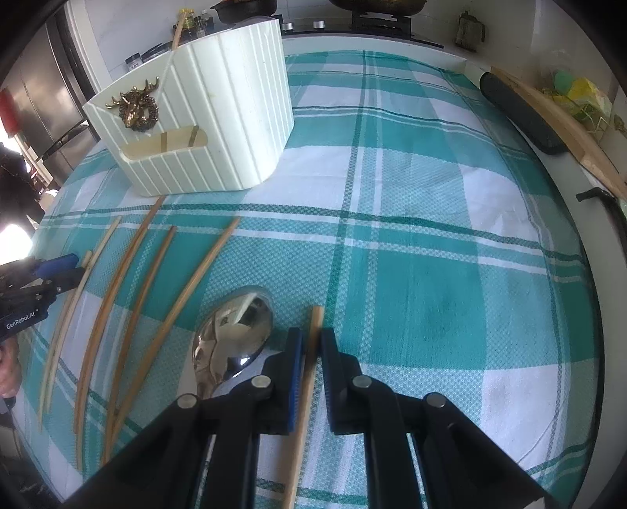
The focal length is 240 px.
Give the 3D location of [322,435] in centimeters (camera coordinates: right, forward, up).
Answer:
(0.6, 10.1, -8.2)

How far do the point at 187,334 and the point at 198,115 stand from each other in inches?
5.44

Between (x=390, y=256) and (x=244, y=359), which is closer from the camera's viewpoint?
(x=244, y=359)

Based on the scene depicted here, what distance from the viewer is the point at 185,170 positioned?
0.532 feet

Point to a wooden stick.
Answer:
[178, 31]

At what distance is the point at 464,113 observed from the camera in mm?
232

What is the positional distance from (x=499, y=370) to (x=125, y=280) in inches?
10.67

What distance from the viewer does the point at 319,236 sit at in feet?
0.504

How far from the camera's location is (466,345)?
112 mm

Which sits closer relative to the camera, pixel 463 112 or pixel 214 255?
pixel 214 255

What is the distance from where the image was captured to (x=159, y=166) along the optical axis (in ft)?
0.520

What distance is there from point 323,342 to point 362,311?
3.6cm

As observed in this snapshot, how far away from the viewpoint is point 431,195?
16.2 cm

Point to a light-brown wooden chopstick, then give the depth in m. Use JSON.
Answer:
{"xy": [313, 352], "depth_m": 0.117}

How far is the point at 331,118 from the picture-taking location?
22.3cm

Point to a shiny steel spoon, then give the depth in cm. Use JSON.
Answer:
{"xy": [234, 329], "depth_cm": 11.9}

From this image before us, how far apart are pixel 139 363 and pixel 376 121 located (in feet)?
0.994

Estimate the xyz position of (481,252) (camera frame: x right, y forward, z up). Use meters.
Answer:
(0.120, 0.136, 0.013)

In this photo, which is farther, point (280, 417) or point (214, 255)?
point (214, 255)

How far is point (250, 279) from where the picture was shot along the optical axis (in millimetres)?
145
